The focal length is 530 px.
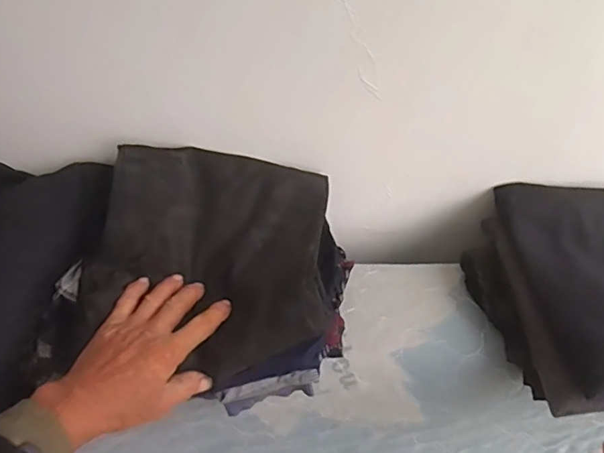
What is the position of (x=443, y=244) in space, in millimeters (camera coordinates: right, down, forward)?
(191, 24, 707)

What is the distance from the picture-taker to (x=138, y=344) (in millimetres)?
478

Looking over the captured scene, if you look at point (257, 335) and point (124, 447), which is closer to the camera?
point (257, 335)

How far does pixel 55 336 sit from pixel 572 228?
578mm

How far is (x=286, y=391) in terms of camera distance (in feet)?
1.86

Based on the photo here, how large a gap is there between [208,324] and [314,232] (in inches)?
5.35

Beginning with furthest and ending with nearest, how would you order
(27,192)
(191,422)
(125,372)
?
(191,422) > (27,192) > (125,372)

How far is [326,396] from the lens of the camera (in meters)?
0.60

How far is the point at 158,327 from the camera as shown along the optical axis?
1.637ft

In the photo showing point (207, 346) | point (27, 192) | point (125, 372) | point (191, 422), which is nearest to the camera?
point (125, 372)

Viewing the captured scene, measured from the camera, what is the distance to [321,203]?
57.7 centimetres

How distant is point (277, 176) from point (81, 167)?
219 millimetres

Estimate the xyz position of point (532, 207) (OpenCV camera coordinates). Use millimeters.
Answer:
(278, -23, 625)

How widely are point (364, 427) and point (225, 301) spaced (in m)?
0.26

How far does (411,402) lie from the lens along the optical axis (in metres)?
0.62

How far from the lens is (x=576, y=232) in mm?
590

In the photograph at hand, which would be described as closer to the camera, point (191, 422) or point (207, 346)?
point (207, 346)

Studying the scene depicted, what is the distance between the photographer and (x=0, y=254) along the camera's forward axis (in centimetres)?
56.4

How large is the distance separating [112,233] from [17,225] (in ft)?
0.40

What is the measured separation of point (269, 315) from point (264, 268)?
56mm

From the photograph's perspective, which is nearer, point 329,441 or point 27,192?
point 27,192

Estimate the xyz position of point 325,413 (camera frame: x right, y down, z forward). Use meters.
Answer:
(0.028, 0.221, 0.625)

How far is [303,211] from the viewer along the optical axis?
565 mm
